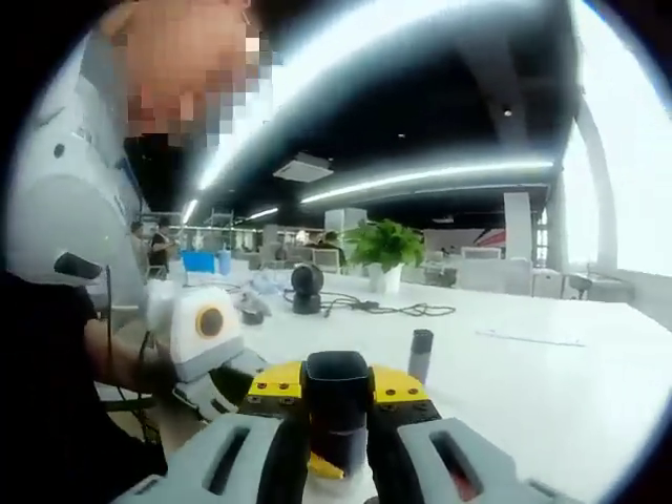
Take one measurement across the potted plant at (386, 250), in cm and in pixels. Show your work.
Actual size ≈ 24.3 cm
Opposite edges: (366, 266), (412, 230)
Size in the image = √((412 − 366)² + (266 − 230)²) = 58 px
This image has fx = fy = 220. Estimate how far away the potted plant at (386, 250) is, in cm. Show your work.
Distance = focal length × actual size / size in the image = 220 × 24.3 / 58 = 92.2 cm
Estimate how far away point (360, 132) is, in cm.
283.7
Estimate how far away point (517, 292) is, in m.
0.99
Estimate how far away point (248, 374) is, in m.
0.16
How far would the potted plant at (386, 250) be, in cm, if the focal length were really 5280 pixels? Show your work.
Distance = focal length × actual size / size in the image = 5280 × 24.3 / 58 = 2212.1 cm
